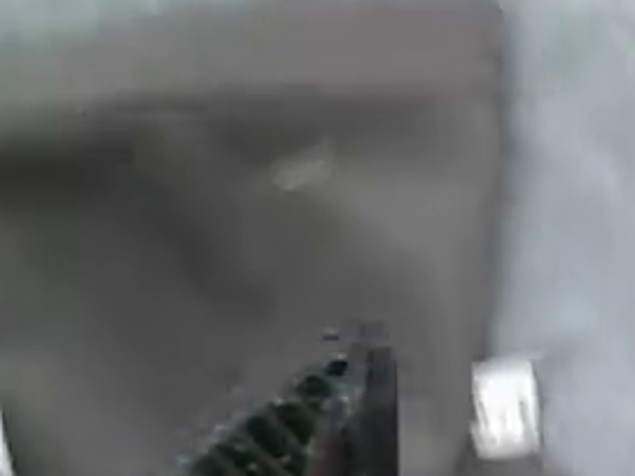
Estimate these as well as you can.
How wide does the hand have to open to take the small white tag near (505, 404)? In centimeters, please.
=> Close to 1.3 cm.
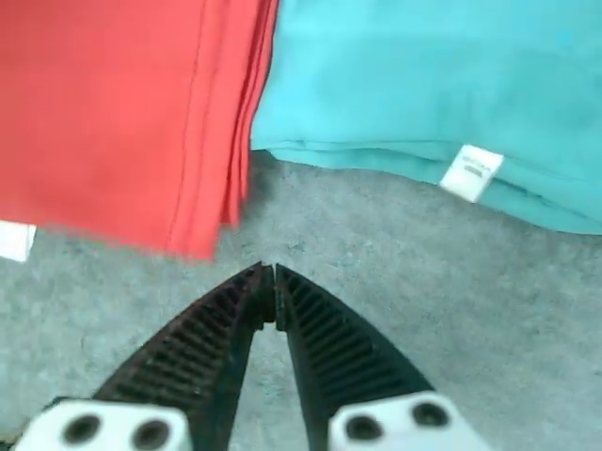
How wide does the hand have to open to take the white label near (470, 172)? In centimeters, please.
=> Close to 1.5 cm.
